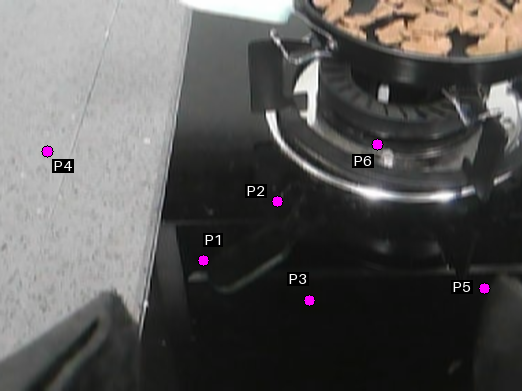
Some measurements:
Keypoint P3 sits 338 mm from the camera.
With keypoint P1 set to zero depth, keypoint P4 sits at 70 mm.
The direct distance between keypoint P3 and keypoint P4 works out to 196 mm.
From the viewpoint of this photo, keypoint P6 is 396 mm away.
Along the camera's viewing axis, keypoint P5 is 339 mm out.
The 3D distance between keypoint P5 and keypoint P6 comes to 107 mm.
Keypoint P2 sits 388 mm from the camera.
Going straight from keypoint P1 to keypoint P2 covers 58 mm.
